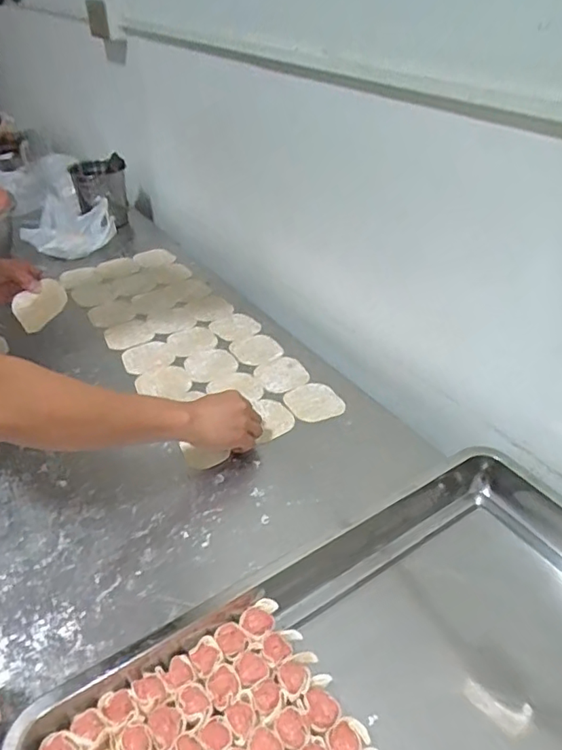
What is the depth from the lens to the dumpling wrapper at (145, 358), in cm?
91.4
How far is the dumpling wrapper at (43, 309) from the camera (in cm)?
85.5
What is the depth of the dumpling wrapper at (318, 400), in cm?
82.3
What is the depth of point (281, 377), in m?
0.873
